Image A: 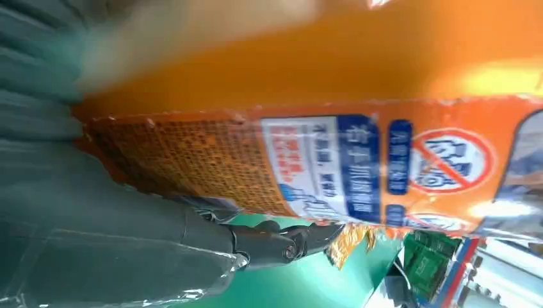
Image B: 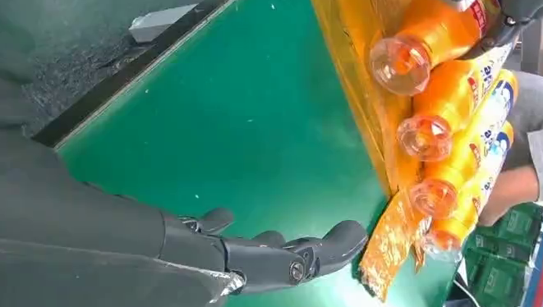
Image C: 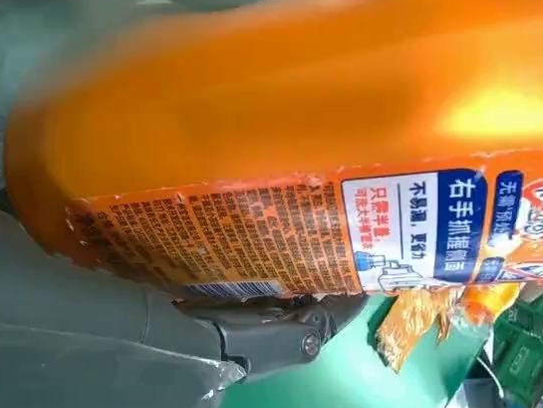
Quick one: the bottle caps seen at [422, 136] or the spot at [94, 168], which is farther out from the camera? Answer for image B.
bottle caps seen at [422, 136]
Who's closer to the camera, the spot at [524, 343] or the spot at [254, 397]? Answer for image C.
spot at [254, 397]
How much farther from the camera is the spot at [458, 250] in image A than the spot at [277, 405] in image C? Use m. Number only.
2.01
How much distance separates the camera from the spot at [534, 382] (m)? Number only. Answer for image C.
2.28
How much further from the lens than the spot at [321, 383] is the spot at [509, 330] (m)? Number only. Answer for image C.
2.09
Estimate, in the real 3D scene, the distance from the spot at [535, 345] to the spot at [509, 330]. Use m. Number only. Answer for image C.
0.16
